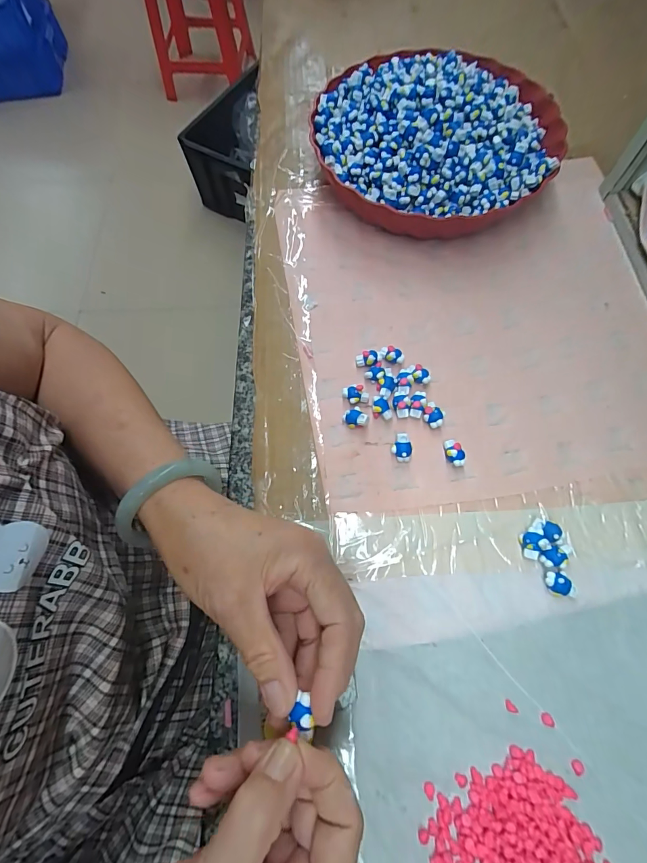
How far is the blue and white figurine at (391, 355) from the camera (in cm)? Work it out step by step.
Edge pixels: (379, 355), (404, 355)
Physical span ≈ 2.1 cm
Span in the image = 404 − 379 = 25 px
Focal length ≈ 390 px
Distance = focal length × physical span / span in the image = 390 × 2.1 / 25 = 32.8 cm
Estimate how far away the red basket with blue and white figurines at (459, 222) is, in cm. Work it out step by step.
Edge pixels: (310, 142), (568, 142)
Physical span ≈ 25.6 cm
Span in the image = 568 − 310 = 258 px
Distance = focal length × physical span / span in the image = 390 × 25.6 / 258 = 38.7 cm
